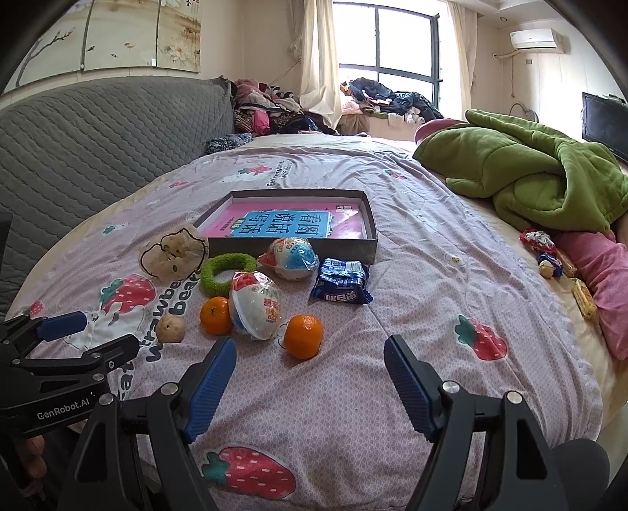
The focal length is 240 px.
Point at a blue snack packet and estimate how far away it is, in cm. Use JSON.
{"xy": [340, 285], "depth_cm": 25.3}
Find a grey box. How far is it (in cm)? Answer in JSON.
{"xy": [371, 220], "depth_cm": 37.7}
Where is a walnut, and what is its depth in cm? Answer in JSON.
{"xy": [171, 328], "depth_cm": 21.4}
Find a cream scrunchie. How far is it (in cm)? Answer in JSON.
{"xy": [174, 252], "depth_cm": 30.8}
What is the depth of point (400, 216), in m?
0.456
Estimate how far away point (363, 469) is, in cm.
13.0
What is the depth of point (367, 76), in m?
2.467
